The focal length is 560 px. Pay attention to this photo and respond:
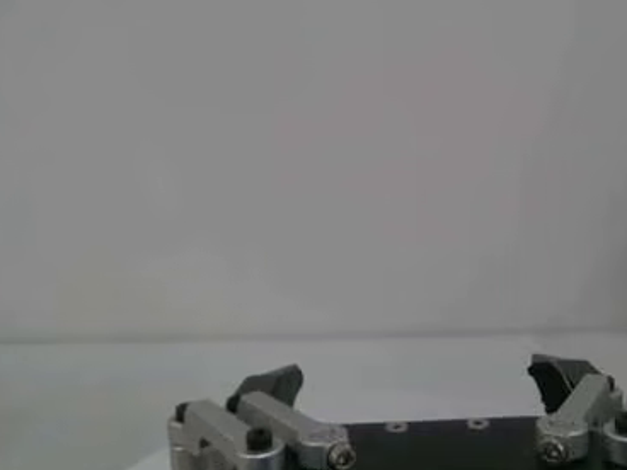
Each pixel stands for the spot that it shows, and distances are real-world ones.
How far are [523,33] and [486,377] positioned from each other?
0.318 meters

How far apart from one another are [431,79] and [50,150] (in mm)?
382

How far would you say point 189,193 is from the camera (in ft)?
1.917

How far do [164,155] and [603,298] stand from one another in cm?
47.1

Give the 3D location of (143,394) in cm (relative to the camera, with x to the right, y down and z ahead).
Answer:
(-14.3, 13.7, 50.1)

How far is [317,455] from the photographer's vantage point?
0.466 ft

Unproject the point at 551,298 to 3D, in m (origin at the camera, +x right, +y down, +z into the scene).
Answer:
(0.248, 0.067, 0.559)

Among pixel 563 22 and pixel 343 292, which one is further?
pixel 343 292

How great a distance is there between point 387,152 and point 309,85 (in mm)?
98

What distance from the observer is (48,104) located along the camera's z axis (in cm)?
58.2

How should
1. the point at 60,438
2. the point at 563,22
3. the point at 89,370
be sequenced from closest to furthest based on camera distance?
the point at 60,438, the point at 563,22, the point at 89,370

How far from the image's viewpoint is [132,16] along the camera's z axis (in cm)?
55.1

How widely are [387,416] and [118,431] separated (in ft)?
0.666

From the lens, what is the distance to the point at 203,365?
0.555 metres

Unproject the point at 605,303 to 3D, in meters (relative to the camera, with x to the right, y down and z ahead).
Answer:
(0.306, 0.072, 0.552)

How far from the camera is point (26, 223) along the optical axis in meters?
0.615

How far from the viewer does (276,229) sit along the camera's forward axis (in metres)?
0.581

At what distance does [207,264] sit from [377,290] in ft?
0.585

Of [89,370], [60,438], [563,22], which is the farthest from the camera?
[89,370]

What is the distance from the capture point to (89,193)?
0.598 m

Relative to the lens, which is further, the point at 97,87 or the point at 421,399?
the point at 97,87

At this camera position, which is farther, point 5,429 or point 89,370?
point 89,370

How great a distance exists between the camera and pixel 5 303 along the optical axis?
2.103 ft
